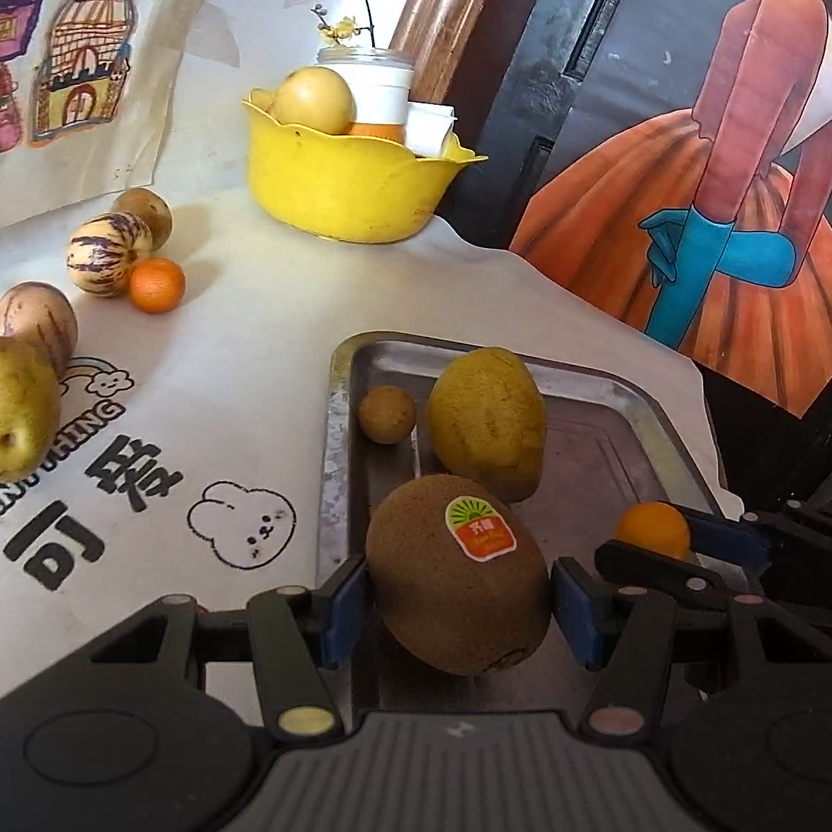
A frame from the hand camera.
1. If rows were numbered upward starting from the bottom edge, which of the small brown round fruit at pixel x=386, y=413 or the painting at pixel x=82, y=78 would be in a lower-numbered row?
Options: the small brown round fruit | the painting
the small brown round fruit
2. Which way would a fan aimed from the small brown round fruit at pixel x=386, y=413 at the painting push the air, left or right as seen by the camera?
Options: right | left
left
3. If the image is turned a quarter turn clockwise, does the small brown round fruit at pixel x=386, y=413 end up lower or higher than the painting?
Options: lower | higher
lower
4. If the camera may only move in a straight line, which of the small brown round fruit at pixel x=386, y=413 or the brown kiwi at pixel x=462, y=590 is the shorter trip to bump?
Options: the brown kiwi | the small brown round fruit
the brown kiwi
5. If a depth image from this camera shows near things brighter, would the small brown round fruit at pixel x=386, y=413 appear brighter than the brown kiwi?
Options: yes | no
no
